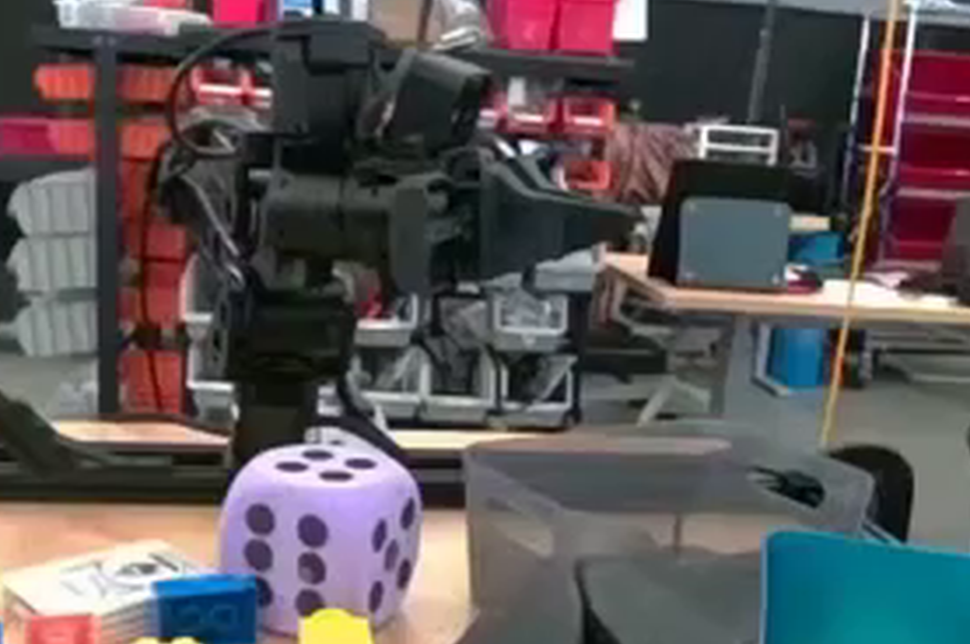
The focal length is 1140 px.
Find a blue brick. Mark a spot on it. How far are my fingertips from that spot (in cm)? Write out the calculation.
Where the fingertips would meet: pixel (568, 598), depth: about 10.9 cm
Blue brick: pixel (208, 607), depth: about 53.7 cm
Ahead = object depth - fingertip depth = 53.7 - 10.9 = 42.8 cm
Right of the fingertips: about -12.9 cm
Down from the fingertips: about 7.7 cm
Distance = sqrt(ahead^2 + right^2 + down^2) = sqrt(42.8^2 + (-12.9)^2 + 7.7^2) = 45.4 cm
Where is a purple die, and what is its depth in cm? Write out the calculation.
Location: (323, 502)
Edge pixels: (222, 539), (418, 539)
Size in pixels = 418 - 222 = 196 px
True size: about 9.7 cm
Depth = focal length * true size / size in pixels = 1140 * 9.7 / 196 = 56.4 cm
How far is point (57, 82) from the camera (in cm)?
259.2
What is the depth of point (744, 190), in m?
2.343
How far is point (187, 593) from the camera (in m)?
0.532
